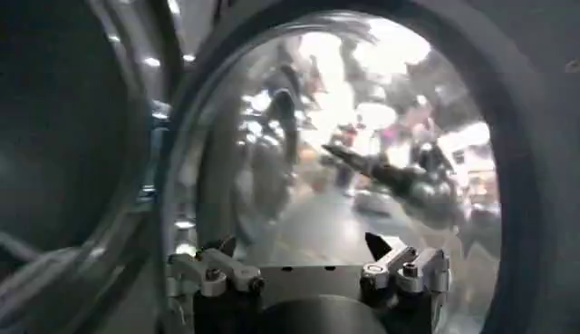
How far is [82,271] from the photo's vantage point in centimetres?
42.6

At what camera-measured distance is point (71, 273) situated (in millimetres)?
417

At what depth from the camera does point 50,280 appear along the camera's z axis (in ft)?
1.32

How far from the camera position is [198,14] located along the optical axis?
507 mm

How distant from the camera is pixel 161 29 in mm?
447
